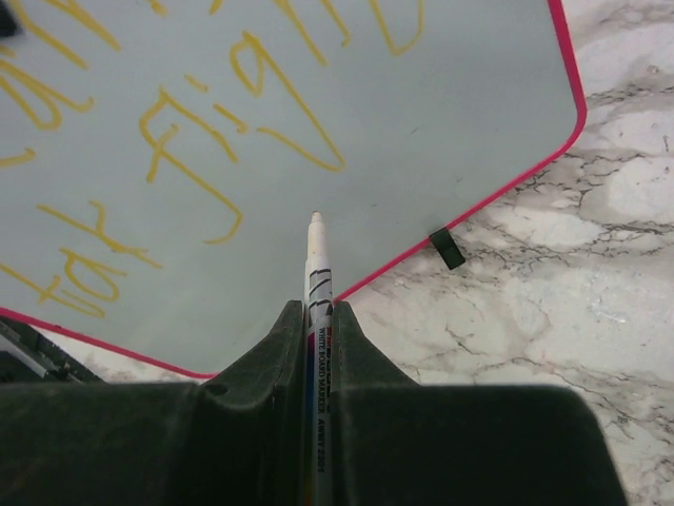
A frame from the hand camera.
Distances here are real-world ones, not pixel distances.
Going straight from point (x=512, y=88) to point (x=99, y=349) covers 18.2 inches.
From where the picture was taken, point (x=566, y=33) is about 8.3 inches away.
From the lens, point (x=512, y=88) is about 8.9 inches away.
Relative to the camera, point (x=107, y=248) sits at a depth of 9.5 inches.
From the viewpoint of this photo, point (x=145, y=199) is 8.8 inches away.
From the viewpoint of this photo, point (x=342, y=217) is 10.4 inches away.
Point (x=99, y=349) lies at roughly 17.6 inches from the camera.
